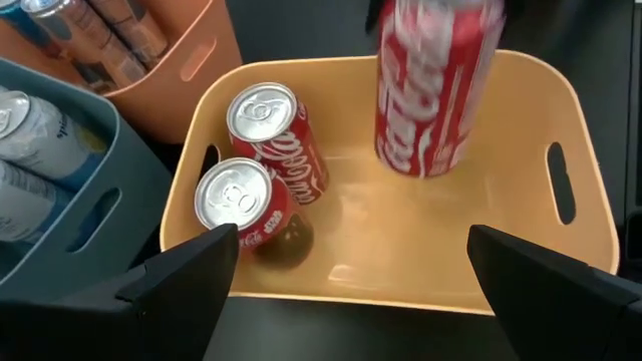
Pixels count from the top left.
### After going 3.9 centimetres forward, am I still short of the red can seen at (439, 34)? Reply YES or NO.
YES

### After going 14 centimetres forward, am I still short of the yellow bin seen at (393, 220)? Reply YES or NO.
YES

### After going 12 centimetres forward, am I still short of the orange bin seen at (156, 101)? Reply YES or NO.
YES

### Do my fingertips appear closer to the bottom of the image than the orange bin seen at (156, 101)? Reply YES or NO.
YES

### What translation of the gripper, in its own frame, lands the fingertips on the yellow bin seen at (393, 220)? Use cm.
Right 6 centimetres, down 9 centimetres and forward 19 centimetres

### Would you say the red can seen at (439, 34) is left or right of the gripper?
Right

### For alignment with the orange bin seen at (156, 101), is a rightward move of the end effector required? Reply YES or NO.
NO

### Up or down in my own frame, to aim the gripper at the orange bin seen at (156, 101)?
Up

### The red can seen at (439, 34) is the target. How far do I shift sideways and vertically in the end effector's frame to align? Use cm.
Right 4 centimetres and up 7 centimetres

